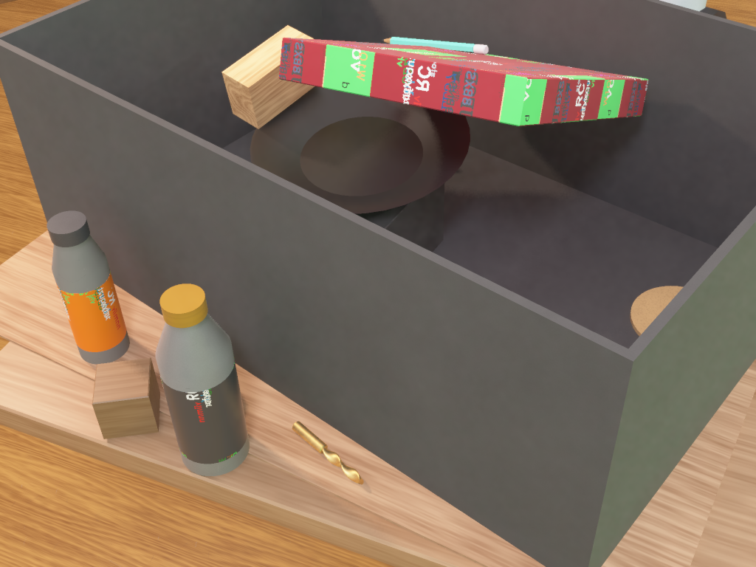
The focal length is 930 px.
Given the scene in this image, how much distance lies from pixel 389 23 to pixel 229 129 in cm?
21.2

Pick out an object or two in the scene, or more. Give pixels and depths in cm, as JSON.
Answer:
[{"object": "box", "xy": [463, 81], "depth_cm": 65.0}, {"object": "block", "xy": [262, 82], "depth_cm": 82.9}]

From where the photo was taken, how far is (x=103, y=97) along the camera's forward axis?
701mm

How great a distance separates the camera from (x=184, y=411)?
658 mm

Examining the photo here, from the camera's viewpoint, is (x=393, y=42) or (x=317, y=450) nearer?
(x=317, y=450)

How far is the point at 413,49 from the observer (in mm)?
815

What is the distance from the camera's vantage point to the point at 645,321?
80.9 cm

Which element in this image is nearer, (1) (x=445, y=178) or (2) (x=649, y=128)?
(1) (x=445, y=178)

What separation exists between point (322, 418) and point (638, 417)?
0.281 m

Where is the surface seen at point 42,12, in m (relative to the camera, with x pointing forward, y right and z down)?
(2.929, -1.055, -0.853)

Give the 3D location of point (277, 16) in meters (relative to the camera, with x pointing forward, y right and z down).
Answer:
(1.025, -0.110, -0.294)

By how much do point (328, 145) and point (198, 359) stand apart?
0.994 feet

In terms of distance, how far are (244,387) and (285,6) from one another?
1.534 ft

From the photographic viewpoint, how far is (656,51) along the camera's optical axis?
2.698ft

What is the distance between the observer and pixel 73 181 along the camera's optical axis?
0.817 meters

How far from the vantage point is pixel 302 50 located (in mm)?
724

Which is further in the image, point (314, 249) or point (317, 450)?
point (317, 450)

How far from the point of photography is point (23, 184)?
220.8 centimetres
